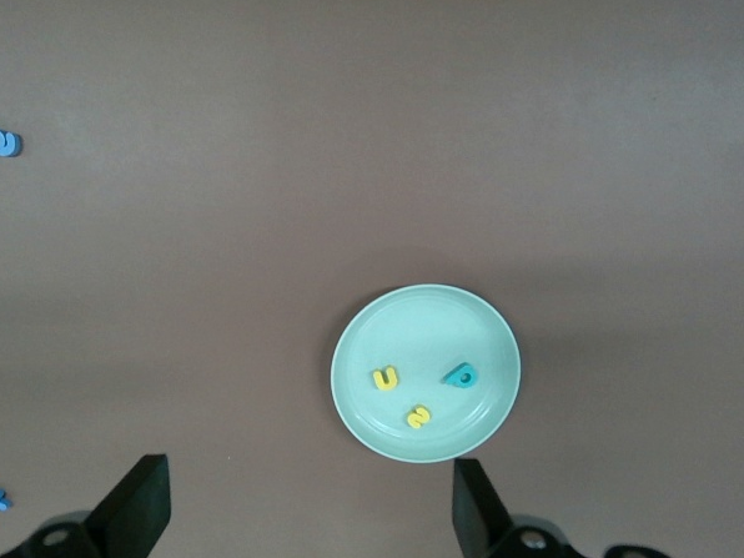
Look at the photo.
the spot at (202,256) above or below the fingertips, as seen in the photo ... above
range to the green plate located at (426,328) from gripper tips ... 14 inches
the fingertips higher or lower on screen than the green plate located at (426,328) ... lower
